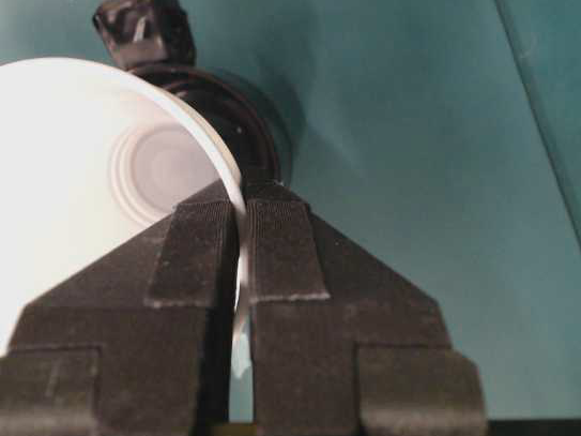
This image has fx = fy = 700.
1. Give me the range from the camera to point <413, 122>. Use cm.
28 cm.
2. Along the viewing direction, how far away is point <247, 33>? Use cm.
28 cm.
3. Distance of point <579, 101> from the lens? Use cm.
27 cm.
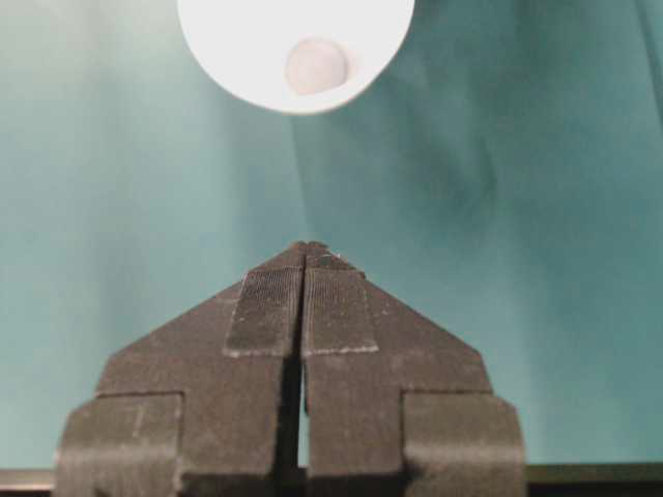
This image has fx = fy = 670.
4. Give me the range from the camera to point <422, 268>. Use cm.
29 cm.
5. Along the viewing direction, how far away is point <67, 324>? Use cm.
30 cm.
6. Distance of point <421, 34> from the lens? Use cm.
30 cm.
